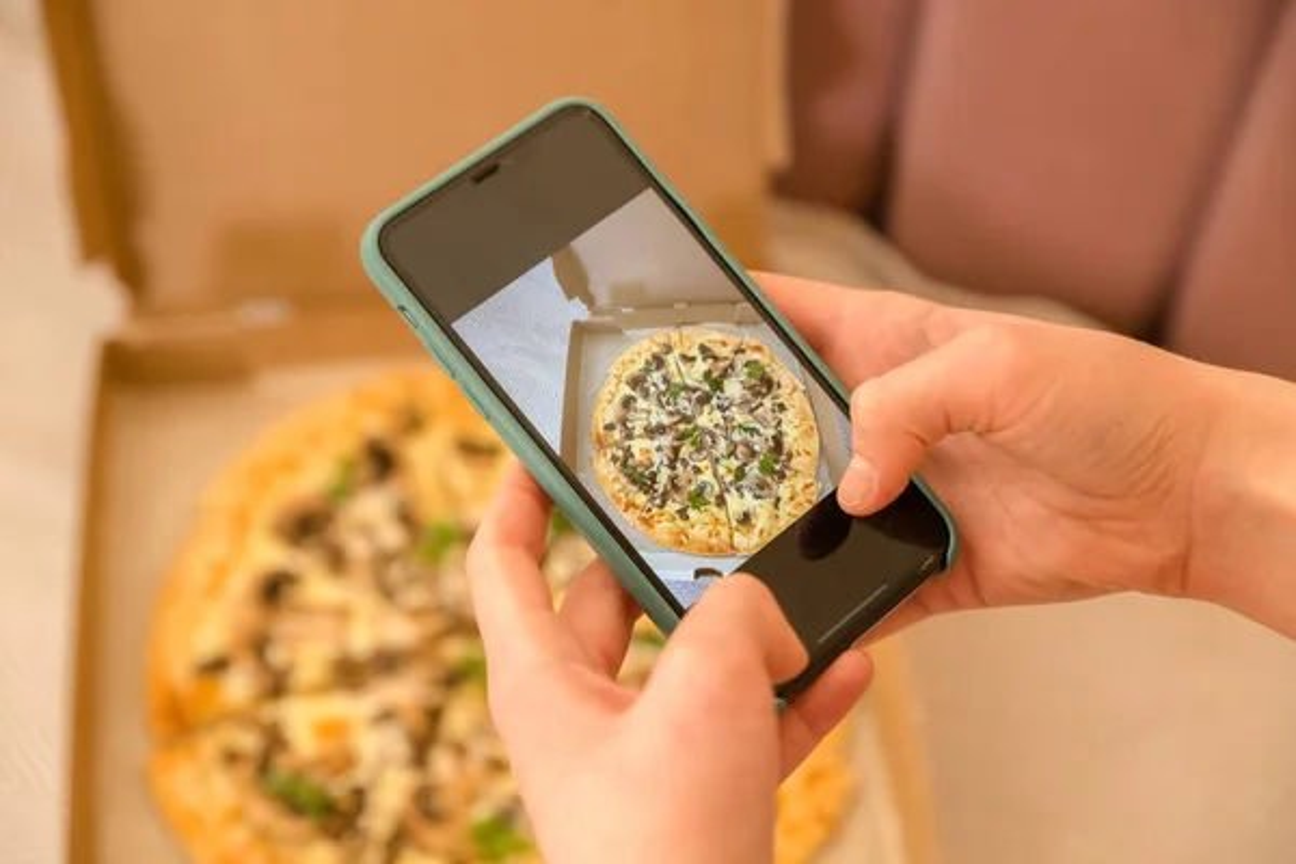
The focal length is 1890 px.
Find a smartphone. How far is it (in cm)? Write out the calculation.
Location: (649, 381)
Endpoints: (446, 173), (878, 618)
Apparent size = sqrt((878 - 446)**2 + (618 - 173)**2) = 620 px
Physical size ~ 15.1 cm
Distance from the camera = focal length * physical size / apparent size = 1890 * 15.1 / 620 = 46.0 cm
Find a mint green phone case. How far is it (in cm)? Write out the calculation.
Location: (504, 413)
Endpoints: (417, 189), (949, 564)
Apparent size = sqrt((949 - 417)**2 + (564 - 189)**2) = 651 px
Physical size ~ 15.4 cm
Distance from the camera = focal length * physical size / apparent size = 1890 * 15.4 / 651 = 44.7 cm
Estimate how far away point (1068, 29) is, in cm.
58.3
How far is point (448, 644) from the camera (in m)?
0.63
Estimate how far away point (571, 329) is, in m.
0.47
